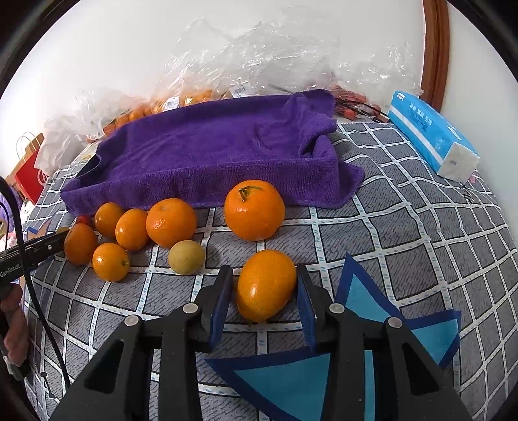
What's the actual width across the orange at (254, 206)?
0.04 metres
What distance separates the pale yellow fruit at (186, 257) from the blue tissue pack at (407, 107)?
0.34 metres
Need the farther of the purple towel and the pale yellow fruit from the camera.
the purple towel
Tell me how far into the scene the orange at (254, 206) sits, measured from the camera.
0.12 metres
